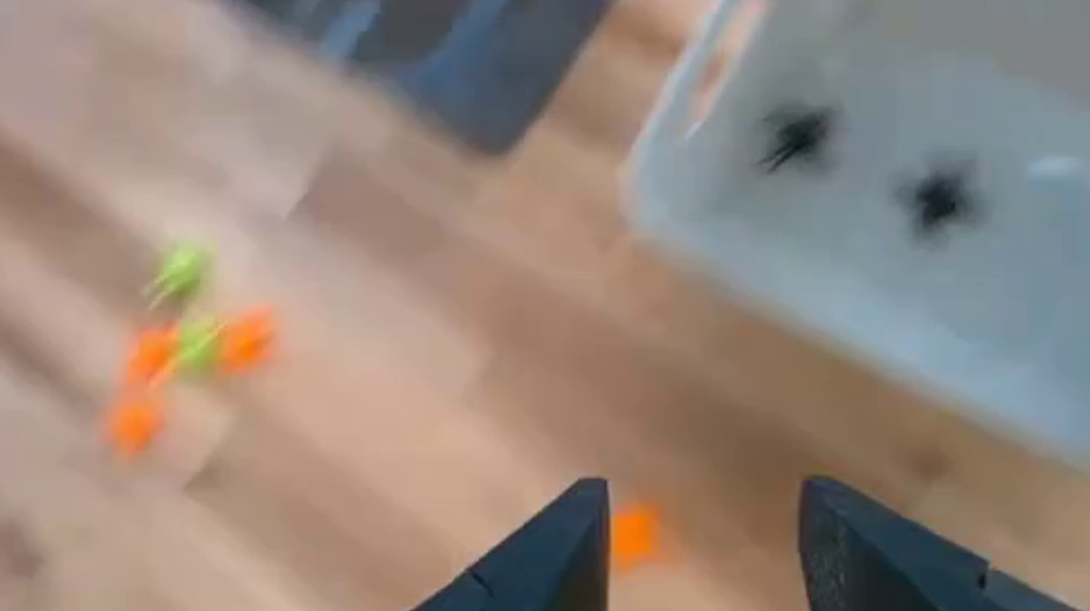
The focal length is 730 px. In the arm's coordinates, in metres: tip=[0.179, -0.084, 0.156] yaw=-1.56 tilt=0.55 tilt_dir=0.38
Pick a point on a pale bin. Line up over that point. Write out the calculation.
Pale bin: at (1082, 340)
Going straight down, the gripper lands at: (769, 498)
Gap right in the picture ≈ 0.114 m
Gap up in the picture ≈ 0.056 m
Picture right, in the arm's axes = (cos(yaw), sin(yaw)) = (cos(-1.56), sin(-1.56)) = (0.011, -1.000)
Picture up, in the arm's axes = (-sin(yaw), cos(yaw)) = (1.000, 0.011)
Move = gap right × picture right + gap up × picture up = 0.114 × (0.011, -1.000) + 0.056 × (1.000, 0.011) = (0.057, -0.113) m
Goal = tip + move = (0.179, -0.084) + (0.057, -0.113) = (0.236, -0.197) m
Distance to move = √(0.057² + (-0.113)²) = 0.127 m
Lined up to begin with (within 0.02 m)? 0.127 ≥ 0.02, so no
